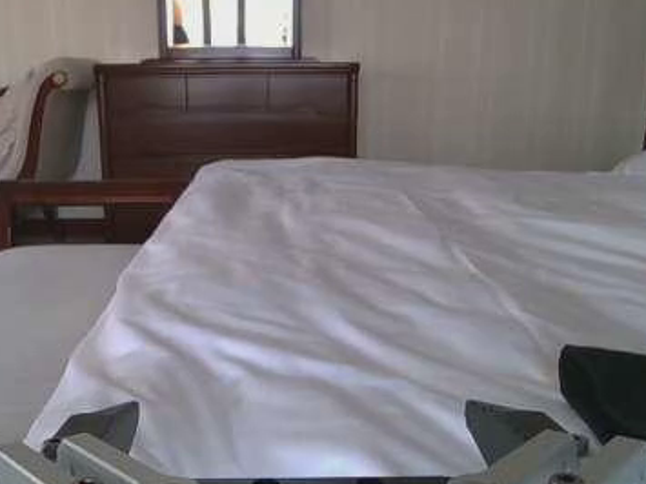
the spot at pixel (x=282, y=388) depth estimate: 0.5 m
the spot at pixel (x=390, y=130) depth estimate: 3.7 m
the spot at pixel (x=11, y=122) depth estimate: 3.0 m
the spot at pixel (x=17, y=266) depth estimate: 1.5 m
the spot at pixel (x=297, y=281) depth estimate: 0.8 m
the spot at pixel (x=293, y=191) depth estimate: 1.4 m
lens-to-spot at pixel (x=426, y=20) distance: 3.6 m
the spot at pixel (x=297, y=281) to the spot at pixel (x=17, y=266) dist: 0.9 m
